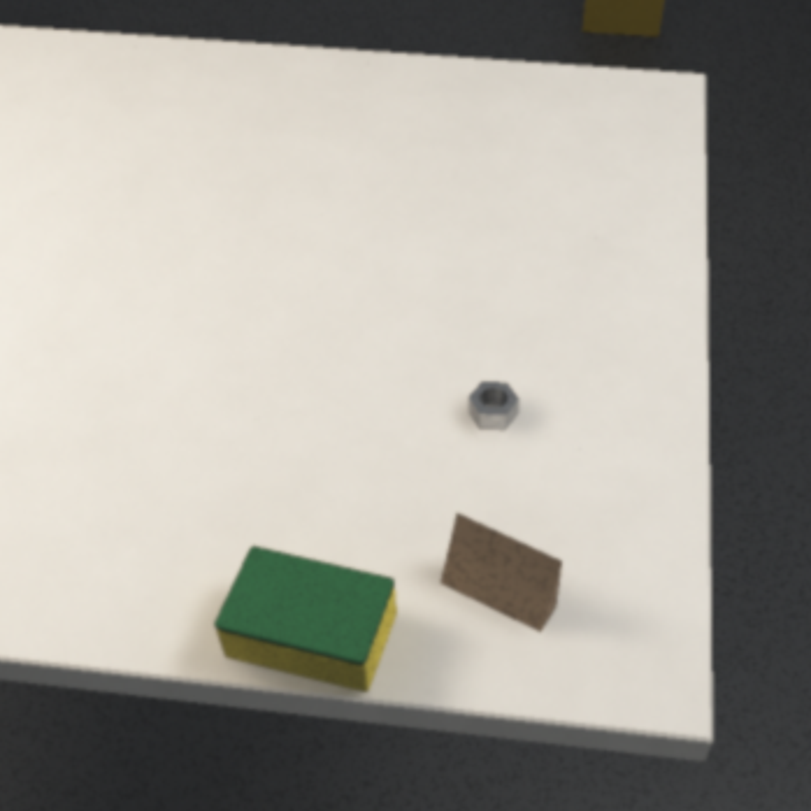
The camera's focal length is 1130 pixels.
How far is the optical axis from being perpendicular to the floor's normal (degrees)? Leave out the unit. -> 47
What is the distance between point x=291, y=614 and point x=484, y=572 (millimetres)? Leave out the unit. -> 124
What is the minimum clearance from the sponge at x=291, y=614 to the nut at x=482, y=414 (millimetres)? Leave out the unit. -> 162
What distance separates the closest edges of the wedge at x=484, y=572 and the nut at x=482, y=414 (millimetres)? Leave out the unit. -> 114
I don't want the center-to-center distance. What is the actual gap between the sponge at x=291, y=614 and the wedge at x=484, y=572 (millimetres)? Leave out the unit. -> 35
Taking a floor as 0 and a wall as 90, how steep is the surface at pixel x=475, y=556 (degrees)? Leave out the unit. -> 67
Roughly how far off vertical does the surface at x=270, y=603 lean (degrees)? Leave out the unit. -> 90
